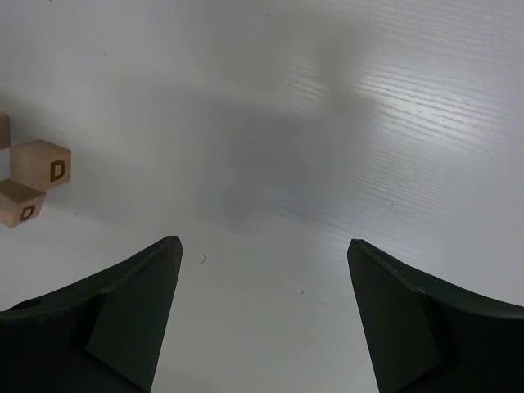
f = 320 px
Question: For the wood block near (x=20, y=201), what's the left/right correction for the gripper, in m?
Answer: 0.207m to the left.

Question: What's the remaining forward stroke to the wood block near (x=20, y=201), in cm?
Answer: 9.8cm.

